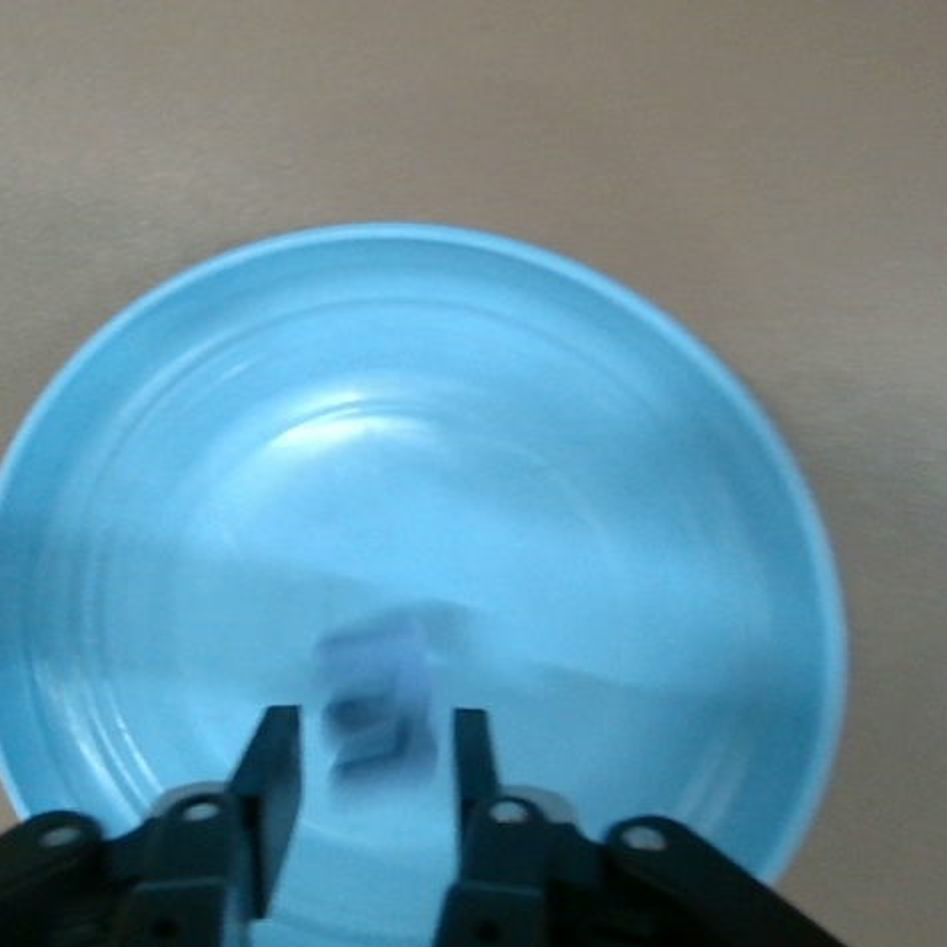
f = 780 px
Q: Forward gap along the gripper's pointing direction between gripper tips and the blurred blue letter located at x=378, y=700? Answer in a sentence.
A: In the pointing direction, the distance still to close between the jaws and the blurred blue letter located at x=378, y=700 is 3.5 centimetres.
